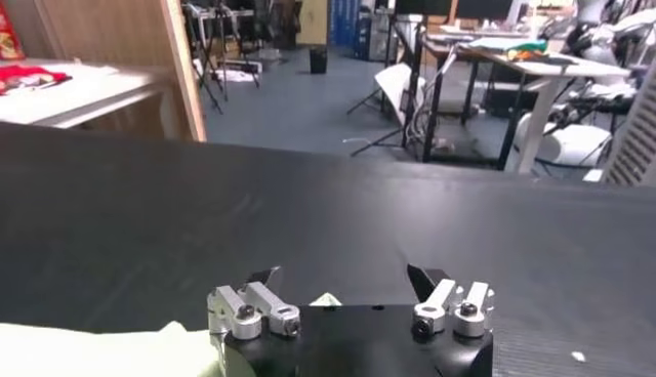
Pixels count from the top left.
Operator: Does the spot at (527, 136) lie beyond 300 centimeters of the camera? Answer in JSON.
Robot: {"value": false}
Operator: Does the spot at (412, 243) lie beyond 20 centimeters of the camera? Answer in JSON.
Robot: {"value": true}
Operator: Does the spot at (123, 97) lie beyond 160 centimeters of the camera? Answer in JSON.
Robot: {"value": false}
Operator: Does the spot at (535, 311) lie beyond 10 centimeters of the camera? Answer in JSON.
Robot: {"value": true}
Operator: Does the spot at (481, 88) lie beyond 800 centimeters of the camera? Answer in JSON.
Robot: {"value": false}
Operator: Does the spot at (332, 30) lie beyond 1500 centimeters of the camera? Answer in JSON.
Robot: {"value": false}
